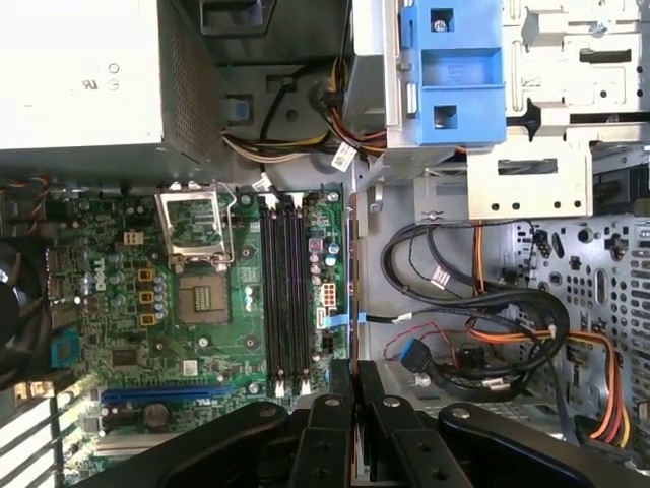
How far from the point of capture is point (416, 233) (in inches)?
13.24

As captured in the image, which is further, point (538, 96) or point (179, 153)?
point (179, 153)

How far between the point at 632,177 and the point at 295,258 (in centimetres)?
22.4

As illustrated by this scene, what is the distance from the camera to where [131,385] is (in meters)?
0.336

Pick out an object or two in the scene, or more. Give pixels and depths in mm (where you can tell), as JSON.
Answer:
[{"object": "ram", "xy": [352, 286]}, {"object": "blue drive bracket", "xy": [452, 71], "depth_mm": 183}, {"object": "CPU socket", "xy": [198, 239], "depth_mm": 330}]

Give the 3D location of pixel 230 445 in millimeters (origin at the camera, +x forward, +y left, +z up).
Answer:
(93, 22, -46)

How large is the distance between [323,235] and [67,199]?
0.696 ft

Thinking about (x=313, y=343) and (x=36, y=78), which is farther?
(x=313, y=343)

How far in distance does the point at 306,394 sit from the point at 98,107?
0.848 ft

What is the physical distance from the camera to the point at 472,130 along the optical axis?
0.590ft

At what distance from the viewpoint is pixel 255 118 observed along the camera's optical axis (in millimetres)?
338

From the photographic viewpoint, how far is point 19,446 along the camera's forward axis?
11.57 inches

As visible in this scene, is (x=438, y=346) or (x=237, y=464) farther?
(x=438, y=346)

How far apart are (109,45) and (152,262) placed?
18.5cm

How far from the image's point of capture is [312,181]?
1.121 ft

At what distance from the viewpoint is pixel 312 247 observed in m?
0.326

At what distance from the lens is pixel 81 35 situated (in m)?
0.185

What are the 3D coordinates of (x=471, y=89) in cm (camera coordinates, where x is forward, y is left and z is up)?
(17.8, -6.5, 7.1)
